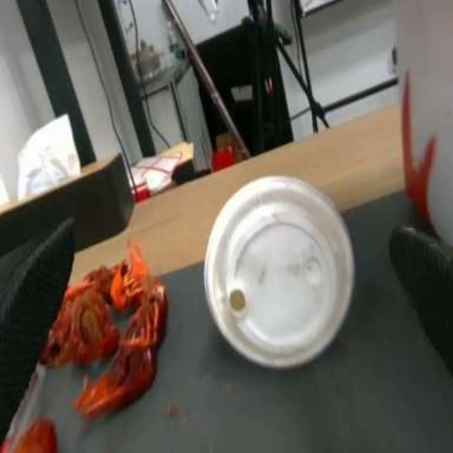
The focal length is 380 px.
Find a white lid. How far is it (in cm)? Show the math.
Position in the image: (280, 264)
Edges: (204, 272), (353, 272)
Apparent size = 353 − 204 = 149 px
True size ≈ 8.9 cm
Depth = focal length × true size / apparent size = 380 × 8.9 / 149 = 22.7 cm
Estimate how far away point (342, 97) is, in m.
2.548
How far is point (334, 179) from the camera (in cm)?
43.2
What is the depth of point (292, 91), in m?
2.385
